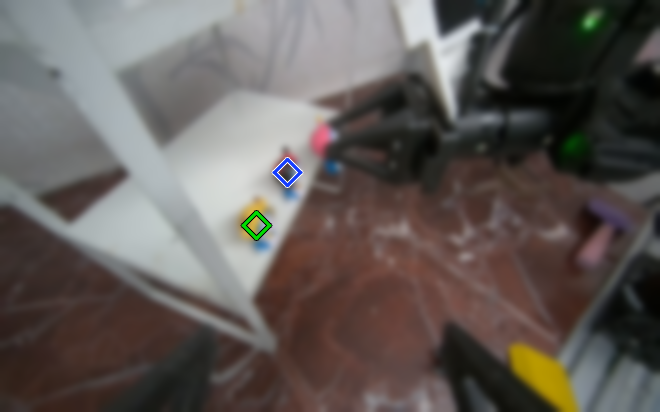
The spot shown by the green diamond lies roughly 11.3 cm from the fingertips.
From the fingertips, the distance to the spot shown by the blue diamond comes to 15.5 cm.
